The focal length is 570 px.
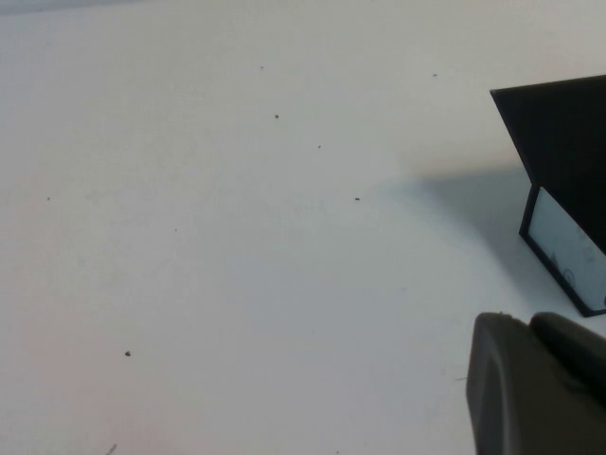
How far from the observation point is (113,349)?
0.263 metres

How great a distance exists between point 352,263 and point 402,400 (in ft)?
0.267

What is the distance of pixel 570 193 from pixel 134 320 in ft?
0.692

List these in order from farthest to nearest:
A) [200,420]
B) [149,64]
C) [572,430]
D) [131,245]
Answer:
[149,64]
[131,245]
[200,420]
[572,430]

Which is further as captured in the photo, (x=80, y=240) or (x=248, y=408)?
(x=80, y=240)

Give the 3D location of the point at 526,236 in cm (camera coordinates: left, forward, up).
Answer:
(-11.9, 30.4, 0.2)

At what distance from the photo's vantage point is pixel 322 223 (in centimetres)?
32.2

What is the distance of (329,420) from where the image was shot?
234mm

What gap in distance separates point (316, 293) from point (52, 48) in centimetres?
36.2

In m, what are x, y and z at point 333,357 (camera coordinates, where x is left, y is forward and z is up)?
(-0.015, 0.256, -0.052)

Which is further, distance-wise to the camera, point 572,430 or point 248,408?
point 248,408

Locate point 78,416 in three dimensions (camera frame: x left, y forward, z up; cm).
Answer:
(9.1, 23.8, -7.2)

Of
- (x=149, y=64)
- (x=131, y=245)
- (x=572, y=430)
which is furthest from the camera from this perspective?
(x=149, y=64)

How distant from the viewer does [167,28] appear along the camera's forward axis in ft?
1.711

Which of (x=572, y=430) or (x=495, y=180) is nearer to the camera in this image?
(x=572, y=430)

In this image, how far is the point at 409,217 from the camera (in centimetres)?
32.4

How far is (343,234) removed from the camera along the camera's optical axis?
1.032ft

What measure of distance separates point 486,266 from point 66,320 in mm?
208

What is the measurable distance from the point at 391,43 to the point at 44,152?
0.287m

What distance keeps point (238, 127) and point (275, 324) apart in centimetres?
17.6

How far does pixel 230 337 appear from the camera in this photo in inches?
10.45

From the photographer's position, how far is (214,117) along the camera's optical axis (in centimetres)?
40.8

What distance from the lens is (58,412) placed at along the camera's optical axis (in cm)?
24.0
